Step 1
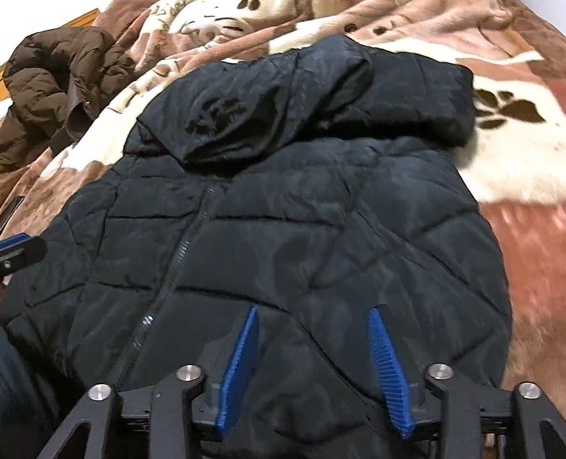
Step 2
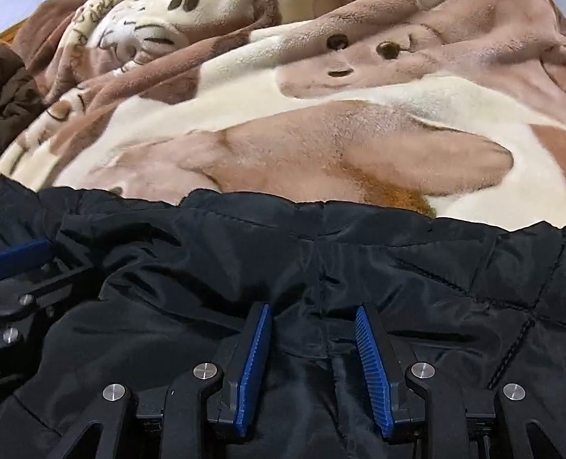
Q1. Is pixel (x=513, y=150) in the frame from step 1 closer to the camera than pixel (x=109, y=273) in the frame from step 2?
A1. no

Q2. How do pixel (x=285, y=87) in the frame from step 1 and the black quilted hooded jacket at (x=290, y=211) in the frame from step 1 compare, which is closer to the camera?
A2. the black quilted hooded jacket at (x=290, y=211) in the frame from step 1

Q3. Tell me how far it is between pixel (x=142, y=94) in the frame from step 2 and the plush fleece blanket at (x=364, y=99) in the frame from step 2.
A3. about 32.3 centimeters

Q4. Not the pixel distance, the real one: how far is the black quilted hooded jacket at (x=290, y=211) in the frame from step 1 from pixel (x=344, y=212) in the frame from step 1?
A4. about 4.5 centimeters

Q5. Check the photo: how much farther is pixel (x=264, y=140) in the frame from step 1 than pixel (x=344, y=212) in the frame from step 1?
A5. about 9.1 centimeters

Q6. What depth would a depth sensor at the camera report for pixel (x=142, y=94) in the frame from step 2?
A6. about 39.0 centimeters

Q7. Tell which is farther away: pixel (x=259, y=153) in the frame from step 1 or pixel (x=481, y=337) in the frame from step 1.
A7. pixel (x=259, y=153) in the frame from step 1

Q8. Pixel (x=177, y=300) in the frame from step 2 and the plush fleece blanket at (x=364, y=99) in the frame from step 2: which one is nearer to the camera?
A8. pixel (x=177, y=300) in the frame from step 2

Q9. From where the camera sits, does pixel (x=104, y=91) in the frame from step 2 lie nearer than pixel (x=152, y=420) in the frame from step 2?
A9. no

